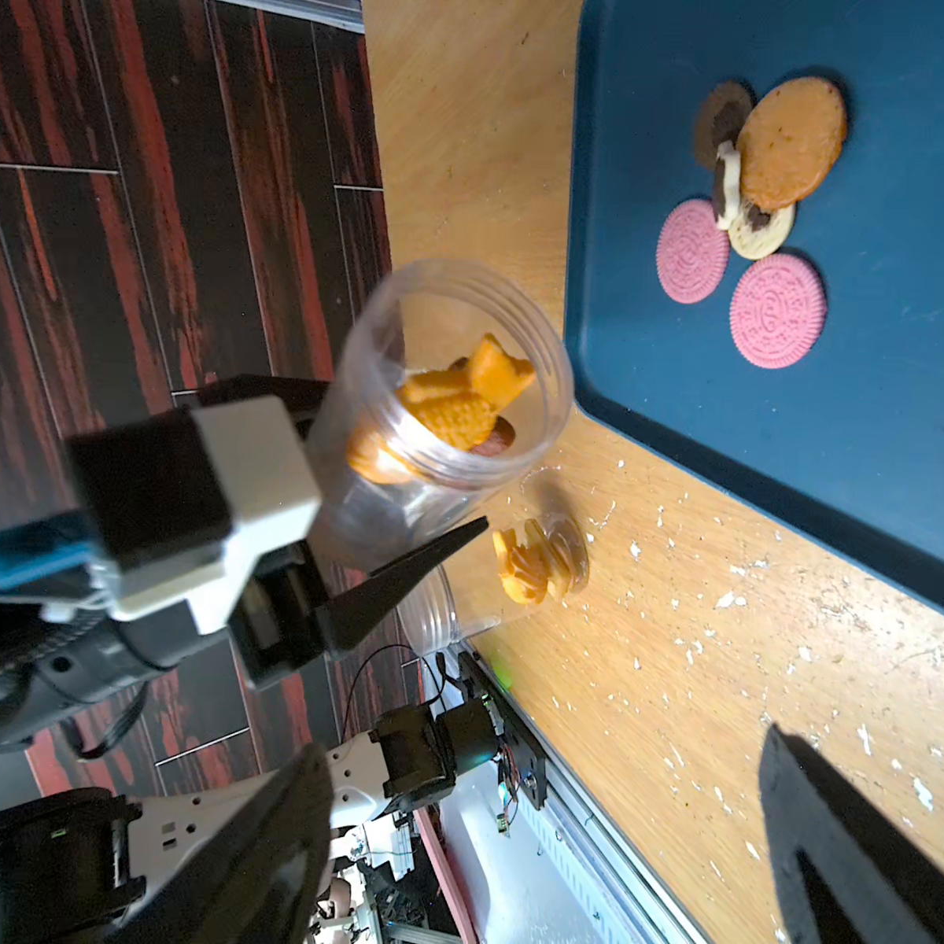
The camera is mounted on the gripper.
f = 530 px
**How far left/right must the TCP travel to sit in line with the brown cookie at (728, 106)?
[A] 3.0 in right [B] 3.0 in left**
A

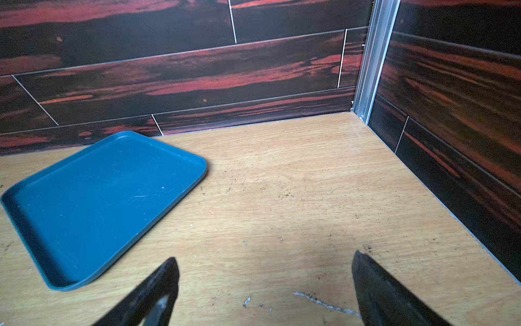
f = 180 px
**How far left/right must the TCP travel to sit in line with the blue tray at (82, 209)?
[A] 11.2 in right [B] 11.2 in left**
B

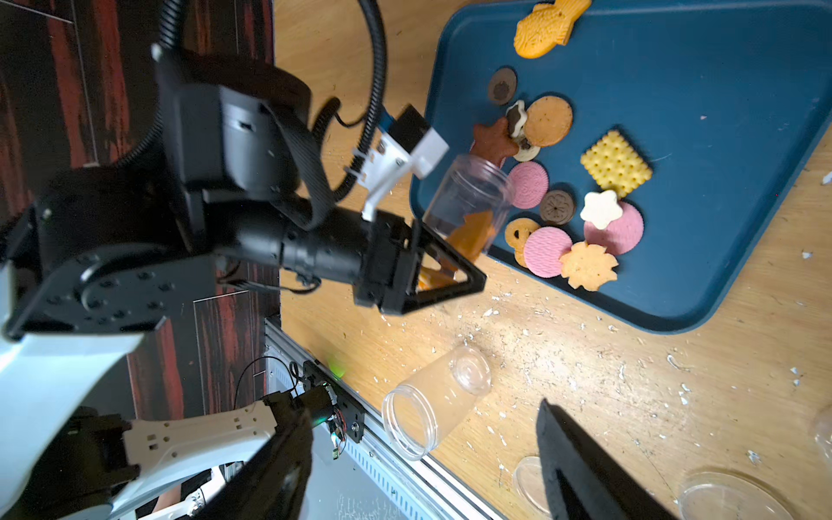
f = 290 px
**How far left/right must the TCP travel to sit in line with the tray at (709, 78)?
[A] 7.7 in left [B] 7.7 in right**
B

